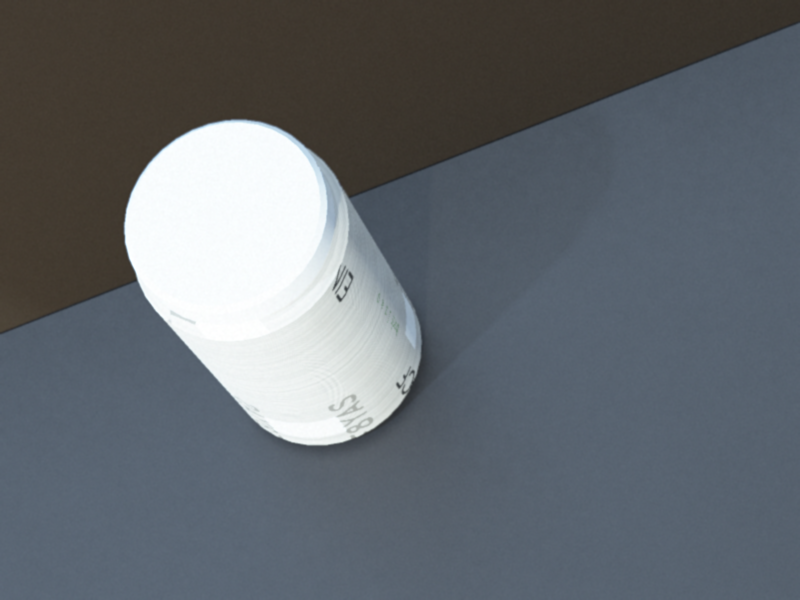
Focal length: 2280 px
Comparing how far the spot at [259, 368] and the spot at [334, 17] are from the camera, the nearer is the spot at [259, 368].
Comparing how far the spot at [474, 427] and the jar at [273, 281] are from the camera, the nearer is the jar at [273, 281].
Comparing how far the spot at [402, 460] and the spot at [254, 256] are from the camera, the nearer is the spot at [254, 256].
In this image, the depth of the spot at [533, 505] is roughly 34.4 inches.
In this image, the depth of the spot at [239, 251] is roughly 30.6 inches.
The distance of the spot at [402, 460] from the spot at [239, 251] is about 5.9 inches.
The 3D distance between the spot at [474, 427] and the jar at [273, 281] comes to 6.0 inches.
